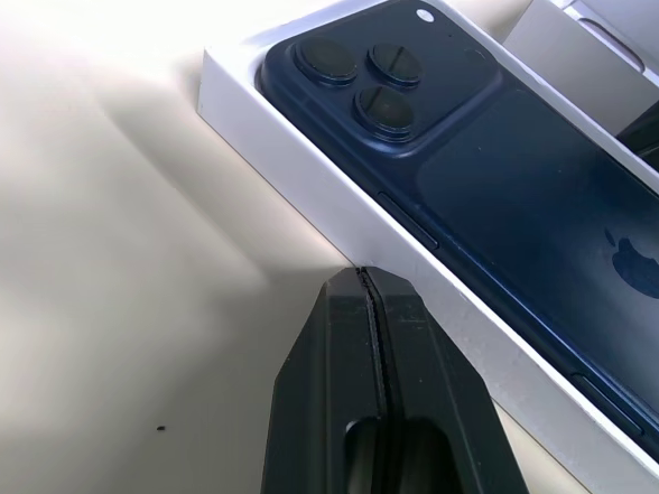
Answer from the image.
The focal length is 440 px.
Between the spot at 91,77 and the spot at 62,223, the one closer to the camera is the spot at 62,223.
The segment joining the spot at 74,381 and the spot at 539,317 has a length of 89 millimetres.
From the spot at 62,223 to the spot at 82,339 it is 27 millimetres.
